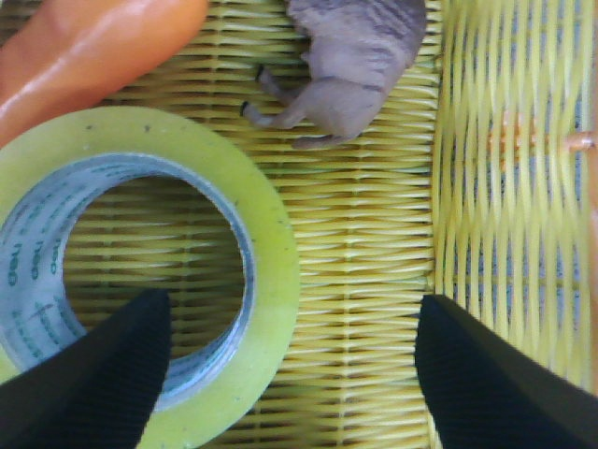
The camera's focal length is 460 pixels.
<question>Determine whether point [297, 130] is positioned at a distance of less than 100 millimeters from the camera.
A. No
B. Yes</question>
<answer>A</answer>
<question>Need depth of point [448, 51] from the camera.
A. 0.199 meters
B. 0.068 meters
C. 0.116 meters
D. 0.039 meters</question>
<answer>A</answer>
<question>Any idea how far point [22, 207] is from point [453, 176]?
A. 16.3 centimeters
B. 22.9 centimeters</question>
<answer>A</answer>
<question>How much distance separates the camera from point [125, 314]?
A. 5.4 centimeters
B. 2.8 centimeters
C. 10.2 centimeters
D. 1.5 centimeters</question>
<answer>C</answer>
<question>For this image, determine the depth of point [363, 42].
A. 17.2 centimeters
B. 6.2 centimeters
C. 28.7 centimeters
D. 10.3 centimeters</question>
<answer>A</answer>
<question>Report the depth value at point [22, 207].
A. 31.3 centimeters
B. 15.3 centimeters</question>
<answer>B</answer>
